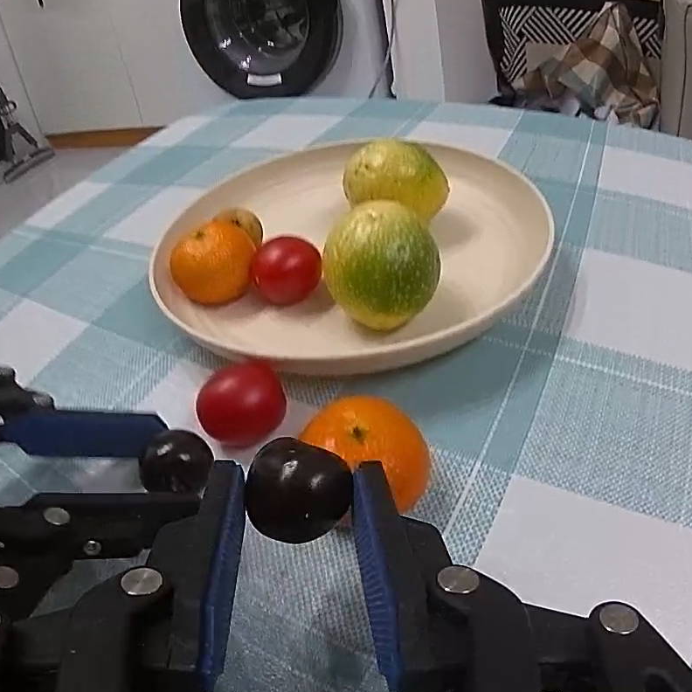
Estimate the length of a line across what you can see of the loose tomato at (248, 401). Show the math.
Real size ≈ 3.2 cm
Edge pixels: (197, 421), (283, 389)
Size in the image = √((283 − 197)² + (421 − 389)²) = 92 px
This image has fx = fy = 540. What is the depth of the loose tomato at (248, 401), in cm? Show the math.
Depth = focal length × real size ÷ size in the image = 540 × 3.2 ÷ 92 = 18.8 cm
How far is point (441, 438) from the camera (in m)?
0.182
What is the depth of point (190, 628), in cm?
7.2
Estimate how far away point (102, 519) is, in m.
0.139
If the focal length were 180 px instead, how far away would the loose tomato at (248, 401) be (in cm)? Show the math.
Depth = focal length × real size ÷ size in the image = 180 × 3.2 ÷ 92 = 6.3 cm
